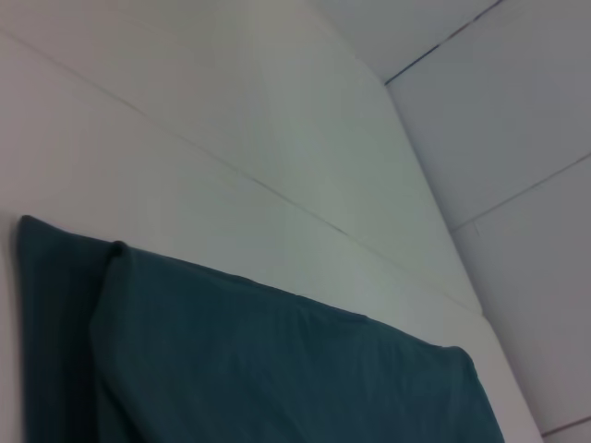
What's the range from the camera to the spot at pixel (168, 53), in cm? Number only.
50.4
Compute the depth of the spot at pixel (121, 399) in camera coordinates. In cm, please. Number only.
27.0
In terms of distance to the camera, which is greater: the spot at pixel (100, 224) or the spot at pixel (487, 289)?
spot at pixel (487, 289)
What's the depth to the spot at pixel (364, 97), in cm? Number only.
103.3
